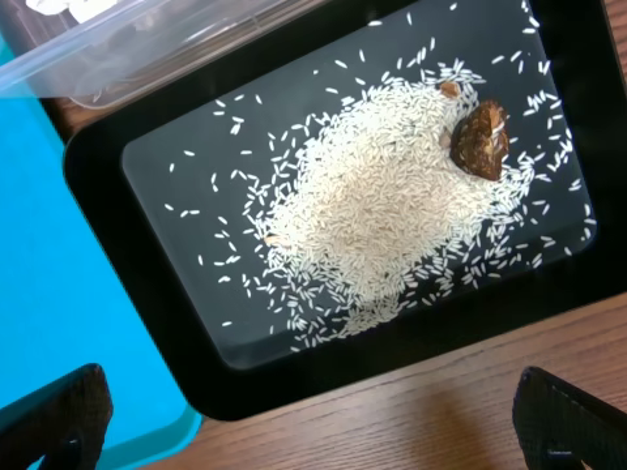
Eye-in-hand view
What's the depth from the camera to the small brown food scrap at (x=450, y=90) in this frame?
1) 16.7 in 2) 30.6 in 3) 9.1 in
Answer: 3)
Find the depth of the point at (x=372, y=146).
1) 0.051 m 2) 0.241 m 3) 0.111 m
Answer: 2)
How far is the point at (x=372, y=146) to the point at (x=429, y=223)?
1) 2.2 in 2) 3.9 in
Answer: 1)
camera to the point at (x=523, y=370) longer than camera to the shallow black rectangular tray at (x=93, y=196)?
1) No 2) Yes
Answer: 2)
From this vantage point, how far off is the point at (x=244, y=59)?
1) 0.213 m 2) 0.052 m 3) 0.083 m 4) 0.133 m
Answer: 1)
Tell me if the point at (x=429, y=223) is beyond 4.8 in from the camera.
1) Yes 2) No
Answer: 1)
